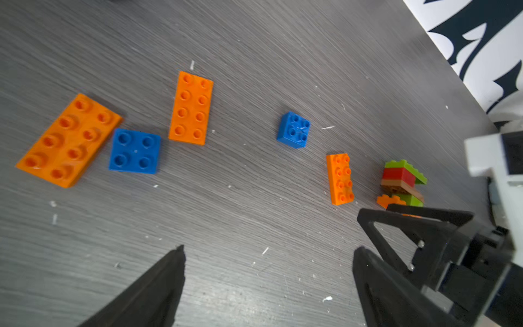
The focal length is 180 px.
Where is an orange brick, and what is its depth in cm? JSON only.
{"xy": [189, 120], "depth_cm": 17.7}
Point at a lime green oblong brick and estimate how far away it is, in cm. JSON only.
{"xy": [393, 164], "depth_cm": 29.5}
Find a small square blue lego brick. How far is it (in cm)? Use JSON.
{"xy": [135, 152], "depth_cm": 14.9}
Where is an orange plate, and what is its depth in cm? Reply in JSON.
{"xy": [340, 183], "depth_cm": 24.6}
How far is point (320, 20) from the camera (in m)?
0.276
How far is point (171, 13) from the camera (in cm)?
18.8
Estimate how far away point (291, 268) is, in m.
0.219
